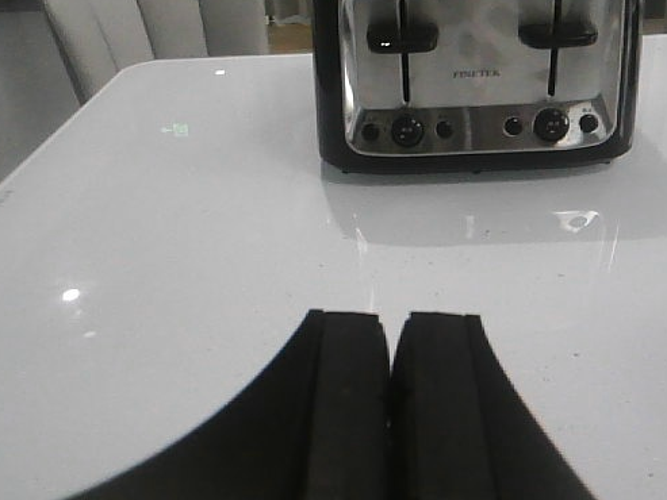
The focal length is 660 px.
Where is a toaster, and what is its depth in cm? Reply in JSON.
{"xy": [476, 41], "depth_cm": 50.1}
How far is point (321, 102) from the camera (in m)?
0.531
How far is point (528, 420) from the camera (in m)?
0.089
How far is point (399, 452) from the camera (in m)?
0.083
